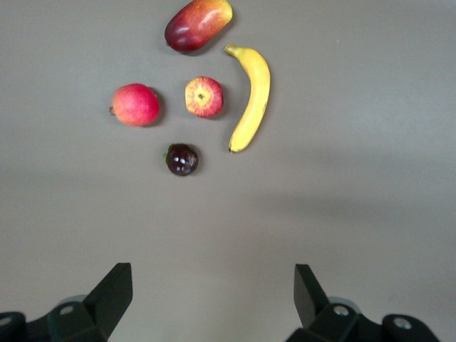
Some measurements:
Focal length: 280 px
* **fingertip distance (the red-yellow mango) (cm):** 41.9
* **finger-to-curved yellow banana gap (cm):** 37.7
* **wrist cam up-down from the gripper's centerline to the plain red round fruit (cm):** up by 15.1
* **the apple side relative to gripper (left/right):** left
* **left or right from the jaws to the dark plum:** left
